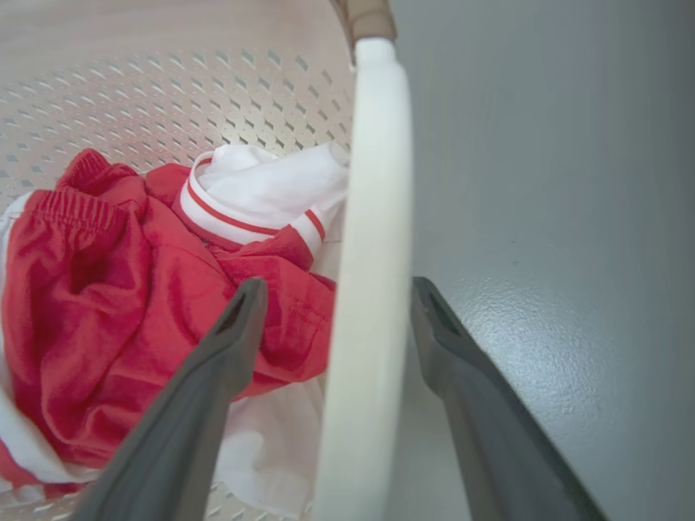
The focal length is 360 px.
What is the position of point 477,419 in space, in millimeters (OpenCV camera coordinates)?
(24, 30, 68)

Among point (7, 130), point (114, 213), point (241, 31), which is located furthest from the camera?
point (7, 130)

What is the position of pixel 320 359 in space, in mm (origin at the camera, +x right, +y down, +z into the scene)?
(-10, 38, 137)

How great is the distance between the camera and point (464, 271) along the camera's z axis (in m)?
0.18

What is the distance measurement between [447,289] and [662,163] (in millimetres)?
112

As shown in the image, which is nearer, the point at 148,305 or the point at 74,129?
the point at 148,305

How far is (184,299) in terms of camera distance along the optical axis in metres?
0.15

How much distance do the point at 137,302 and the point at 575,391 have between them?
195mm

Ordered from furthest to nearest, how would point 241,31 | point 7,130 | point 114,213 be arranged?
point 7,130, point 114,213, point 241,31

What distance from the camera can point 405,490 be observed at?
168 mm

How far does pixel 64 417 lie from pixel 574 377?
215mm

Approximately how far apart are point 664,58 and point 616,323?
132 mm

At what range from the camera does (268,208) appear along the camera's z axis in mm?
165

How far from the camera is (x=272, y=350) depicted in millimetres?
143

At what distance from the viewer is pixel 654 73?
6.87 inches

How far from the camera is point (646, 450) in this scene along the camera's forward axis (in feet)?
0.49

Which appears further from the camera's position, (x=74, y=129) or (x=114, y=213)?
(x=74, y=129)

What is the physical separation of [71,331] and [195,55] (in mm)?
126

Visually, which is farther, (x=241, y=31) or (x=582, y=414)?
(x=582, y=414)

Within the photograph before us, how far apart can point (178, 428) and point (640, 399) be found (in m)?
0.18

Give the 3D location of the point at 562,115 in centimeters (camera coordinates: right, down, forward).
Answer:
(10.8, -7.3, 18.3)

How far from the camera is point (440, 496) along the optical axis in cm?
16.5

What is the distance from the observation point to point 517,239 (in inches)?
6.99
